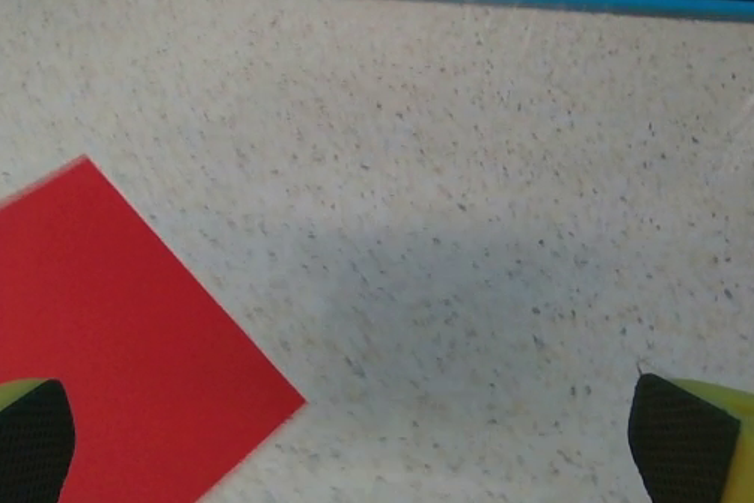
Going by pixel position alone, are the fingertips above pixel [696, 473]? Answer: yes
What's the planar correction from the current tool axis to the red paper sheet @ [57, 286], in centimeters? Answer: left by 13.8 cm; down by 9.1 cm
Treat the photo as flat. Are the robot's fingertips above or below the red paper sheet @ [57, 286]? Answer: below
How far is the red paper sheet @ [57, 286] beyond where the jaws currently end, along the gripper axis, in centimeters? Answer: 15.9 cm
